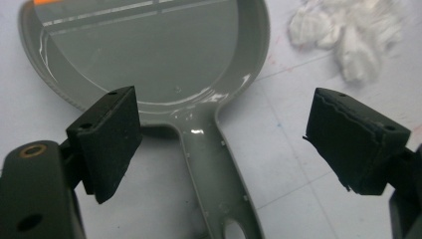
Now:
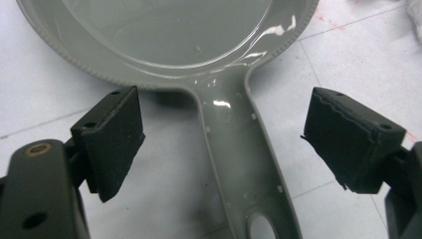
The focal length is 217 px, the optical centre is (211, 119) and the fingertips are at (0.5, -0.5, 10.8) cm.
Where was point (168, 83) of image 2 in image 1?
[152, 117]
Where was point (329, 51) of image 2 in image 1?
[281, 88]
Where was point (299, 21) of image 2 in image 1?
[256, 64]
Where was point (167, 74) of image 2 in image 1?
[151, 110]
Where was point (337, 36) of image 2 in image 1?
[287, 76]
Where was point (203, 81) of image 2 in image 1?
[182, 115]
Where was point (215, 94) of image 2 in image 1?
[192, 125]
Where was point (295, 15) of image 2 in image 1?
[253, 59]
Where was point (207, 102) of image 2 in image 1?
[186, 132]
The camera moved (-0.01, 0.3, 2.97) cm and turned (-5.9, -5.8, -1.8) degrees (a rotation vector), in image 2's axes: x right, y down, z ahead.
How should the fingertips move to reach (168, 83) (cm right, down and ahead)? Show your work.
Match in image 1: (152, 117)
Lens distortion: small, but the parallax is too slight for a reliable depth
Estimated depth ≈ 11.1 cm
Right of the camera = (x - centre x) · depth / focal length = (168 - 211) · 11.1 / 217 = -2.2 cm
Down from the camera = (y - centre y) · depth / focal length = (83 - 119) · 11.1 / 217 = -1.8 cm
Offset = (right, down, depth) - fingertips = (-2.2, -1.8, 11.1) - (0.5, -0.5, 10.8) = (-2.7, -1.3, 0.3) cm
Is that point where the fingertips would close? maybe
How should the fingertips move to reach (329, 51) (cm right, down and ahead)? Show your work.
Match in image 1: (281, 88)
Lens distortion: small
Without the rotation = (281, 88) rotated by (5.9, 5.8, 1.8) degrees = (309, 66)
Shift in x = 309 - 329 = -20 px
Pixels from centre = 309 - 211 = 98 px
Depth = (focal length · move right - pixels from centre · move ahead) / shift = (217 · (-0.01) - 98 · 2.97) / (-20) = (-2.17 - 291.06) / (-20) = -293.23 / (-20) = 14.7 cm
Right of the camera = (x - centre x) · depth / focal length = (329 - 211) · 14.7 / 217 = 8.0 cm
Down from the camera = (y - centre y) · depth / focal length = (51 - 119) · 14.7 / 217 = -4.6 cm
Offset = (right, down, depth) - fingertips = (8.0, -4.6, 14.7) - (0.5, -0.5, 10.8) = (7.5, -4.1, 3.9) cm
Is that point where the fingertips would close? no
